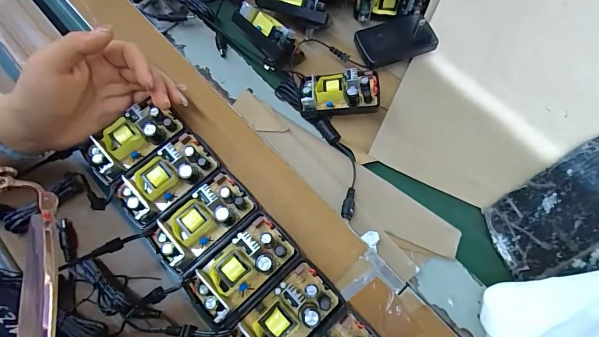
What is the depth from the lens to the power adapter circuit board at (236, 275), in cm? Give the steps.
Edges: (200, 305), (282, 230)
Actual span across the view ≈ 8.2 cm
Span in the image = sqrt((282 - 200)^2 + (305 - 230)^2) = 111 px
Focal length ≈ 350 px
Depth = focal length * actual span / span in the image = 350 * 8.2 / 111 = 25.9 cm
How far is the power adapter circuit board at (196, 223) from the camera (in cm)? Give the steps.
Edges: (162, 262), (245, 189)
Actual span across the view ≈ 8.6 cm
Span in the image = sqrt((245 - 162)^2 + (262 - 189)^2) = 111 px
Depth = focal length * actual span / span in the image = 350 * 8.6 / 111 = 27.1 cm
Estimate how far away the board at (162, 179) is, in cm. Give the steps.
Edges: (125, 211), (206, 146)
Actual span across the view ≈ 8.4 cm
Span in the image = sqrt((206 - 125)^2 + (211 - 146)^2) = 104 px
Depth = focal length * actual span / span in the image = 350 * 8.4 / 104 = 28.3 cm
